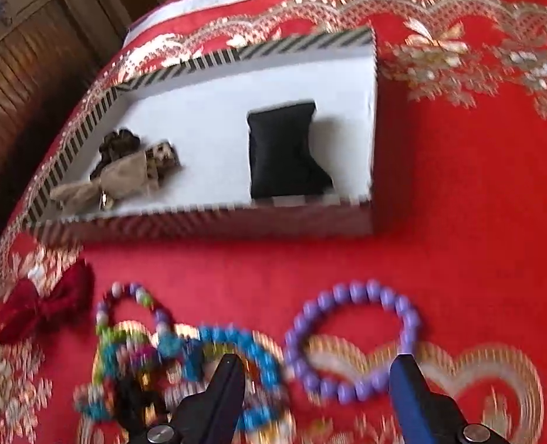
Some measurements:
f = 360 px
Question: Check if the point at (73, 263) is closer to camera than the point at (152, 361). Reply YES or NO.
Answer: NO

Question: Check if the point at (67, 267) is closer to camera than the point at (51, 113). Reply YES or NO.
Answer: YES

Question: Check if the point at (74, 34) is closer to camera than the point at (467, 175). Reply YES or NO.
Answer: NO

Question: the camera and the point at (345, 212) less than 420 mm apart? Reply YES or NO.
Answer: YES

Question: The point at (73, 263) and the point at (152, 361): distance? (Unit: millimeters) Roughly is fine.
Answer: 133 mm

